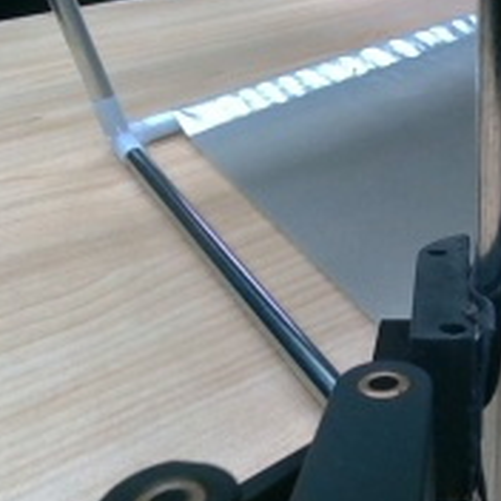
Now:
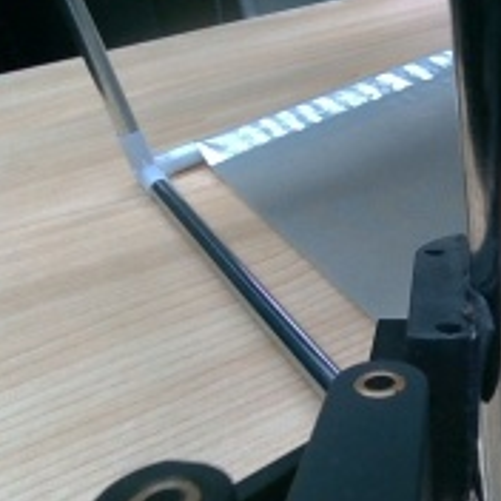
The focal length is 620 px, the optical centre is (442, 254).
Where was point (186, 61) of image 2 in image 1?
[42, 46]
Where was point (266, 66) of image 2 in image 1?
[128, 57]
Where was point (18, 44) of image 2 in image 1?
out of view
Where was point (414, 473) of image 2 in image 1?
on the gripper
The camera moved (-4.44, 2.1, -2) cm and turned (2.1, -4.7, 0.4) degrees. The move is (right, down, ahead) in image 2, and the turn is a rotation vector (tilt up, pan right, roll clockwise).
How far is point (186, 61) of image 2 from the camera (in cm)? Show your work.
Match in image 1: (42, 46)
Lens distortion: too large to triangulate
Estimated depth ≈ 45.5 cm
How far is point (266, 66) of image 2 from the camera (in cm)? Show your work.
Match in image 1: (128, 57)
Lens distortion: small
With the camera's turn undone = (128, 57) rotated by (-2.1, 4.7, -0.4) degrees = (191, 90)
Disparity in x = 191 - 266 = -75 px
Pixels from centre = 191 - 442 = -251 px
Depth = (focal length × move right - pixels from centre × move ahead) / disparity = (620 × (-4.44) - (-251) × (-2)) / (-75) = (-2752.8 - 502) / (-75) = -3254.8 / (-75) = 43.4 cm
